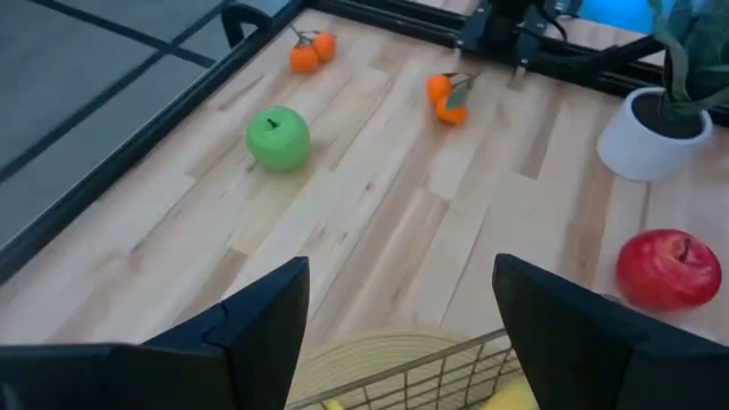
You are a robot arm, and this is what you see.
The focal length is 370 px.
**How far are the gripper fingertips from the green apple?**
Around 14.5 in, I'd say.

